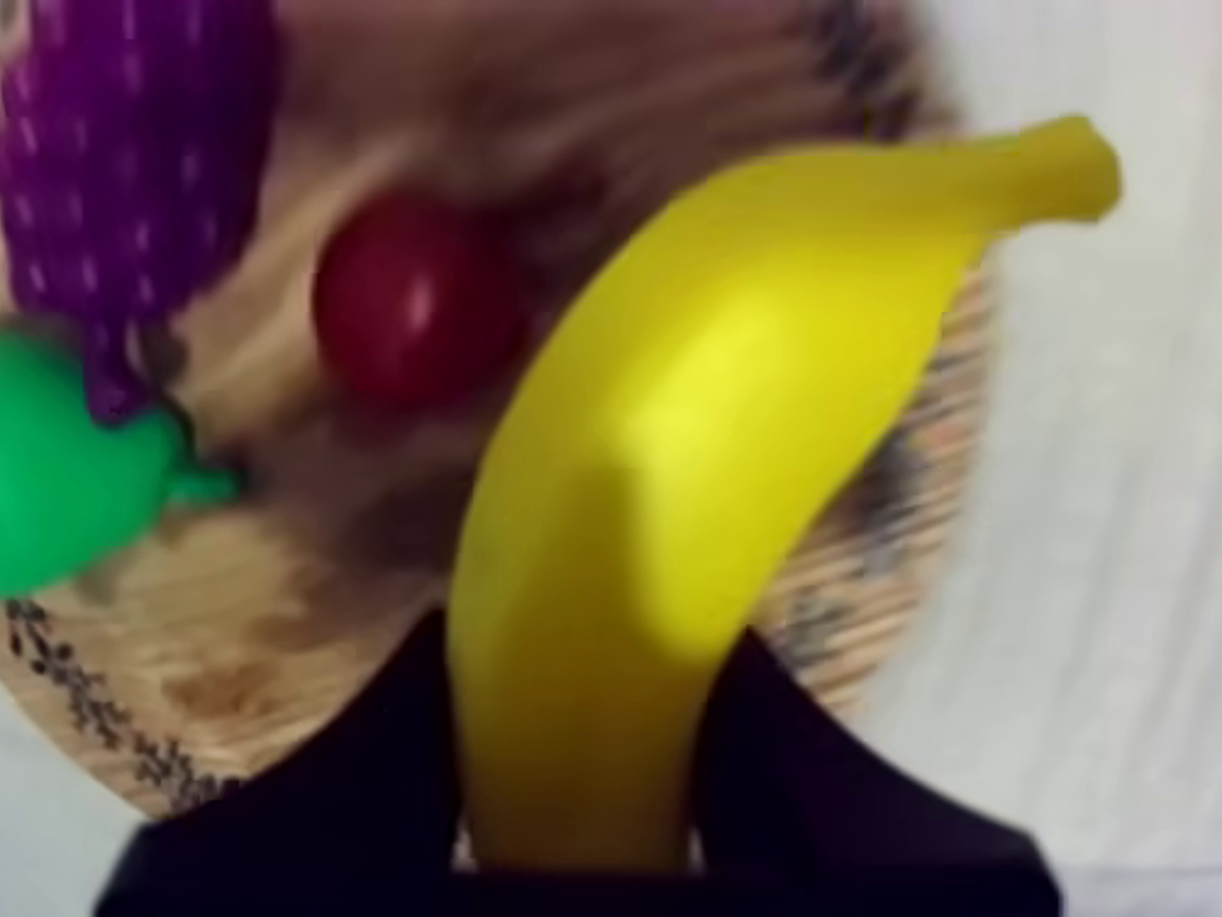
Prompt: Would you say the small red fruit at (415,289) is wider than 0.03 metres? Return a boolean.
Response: True

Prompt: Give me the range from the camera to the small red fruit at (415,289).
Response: 0.182 metres

